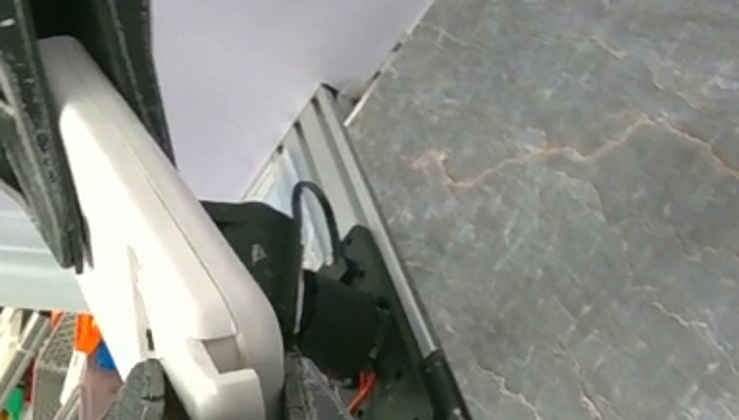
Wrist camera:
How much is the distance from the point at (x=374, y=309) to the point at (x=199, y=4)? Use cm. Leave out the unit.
33.8
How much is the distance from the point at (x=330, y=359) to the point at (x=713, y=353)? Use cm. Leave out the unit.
23.1
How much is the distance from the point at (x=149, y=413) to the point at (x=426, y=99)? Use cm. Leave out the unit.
55.3
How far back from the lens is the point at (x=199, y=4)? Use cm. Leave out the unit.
72.8
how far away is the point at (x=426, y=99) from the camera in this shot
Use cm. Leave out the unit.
64.6
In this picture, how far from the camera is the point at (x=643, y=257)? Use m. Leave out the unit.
0.425
